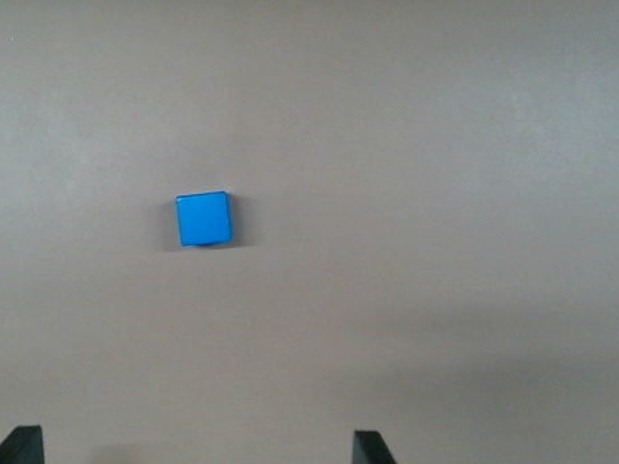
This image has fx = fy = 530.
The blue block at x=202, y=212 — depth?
Close to 51.6 cm.
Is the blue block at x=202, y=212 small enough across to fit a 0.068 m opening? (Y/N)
Y
